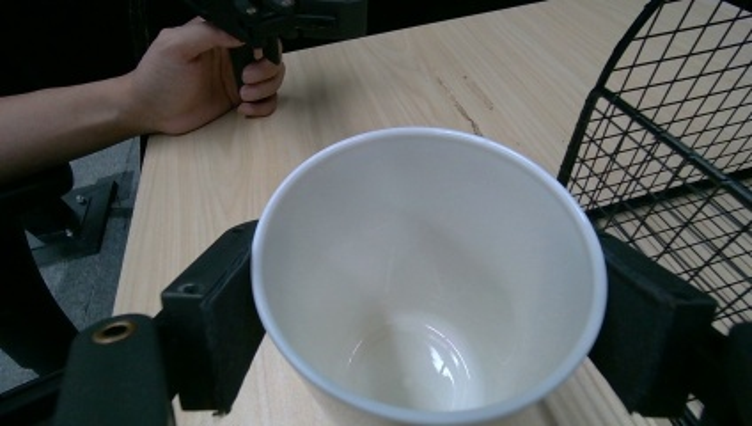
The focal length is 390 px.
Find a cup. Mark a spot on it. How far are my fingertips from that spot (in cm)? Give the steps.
Where the fingertips would meet: pixel (405, 235), depth ≈ 11.2 cm
Cup: pixel (426, 284), depth ≈ 12.5 cm
Ahead = object depth - fingertip depth = 12.5 - 11.2 = 1.3 cm
Right of the fingertips ≈ 0.8 cm
Down from the fingertips ≈ 1.7 cm
Distance = √(ahead² + right² + down²) = √(1.3² + 0.8² + 1.7²) = 2.3 cm
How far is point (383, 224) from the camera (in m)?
0.103
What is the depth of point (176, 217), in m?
0.269
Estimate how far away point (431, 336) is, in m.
0.135
